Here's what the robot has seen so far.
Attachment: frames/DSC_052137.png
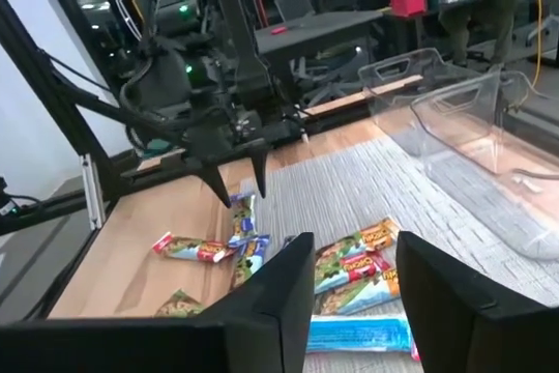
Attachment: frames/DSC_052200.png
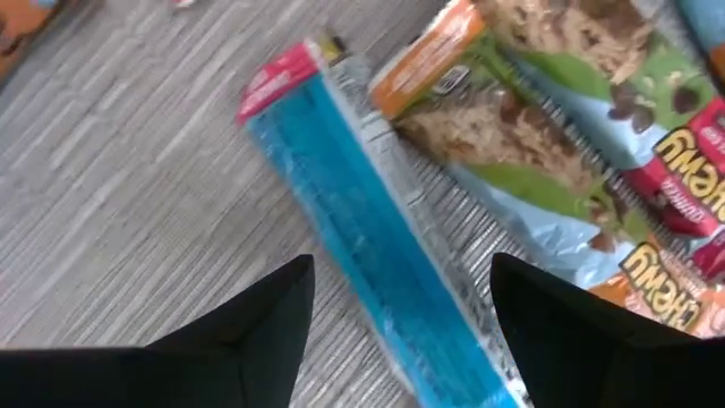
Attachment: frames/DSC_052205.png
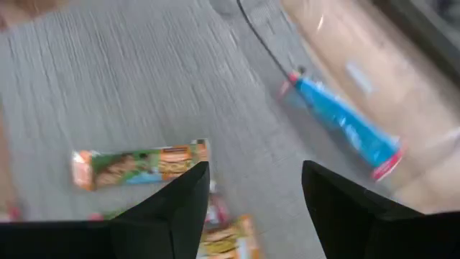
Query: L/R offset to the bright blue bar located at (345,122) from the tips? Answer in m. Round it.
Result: right 0.10 m
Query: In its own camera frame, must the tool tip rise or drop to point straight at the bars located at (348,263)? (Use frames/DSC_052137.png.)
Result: down
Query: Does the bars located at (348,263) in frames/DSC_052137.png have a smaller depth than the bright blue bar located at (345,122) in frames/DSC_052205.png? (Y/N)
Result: N
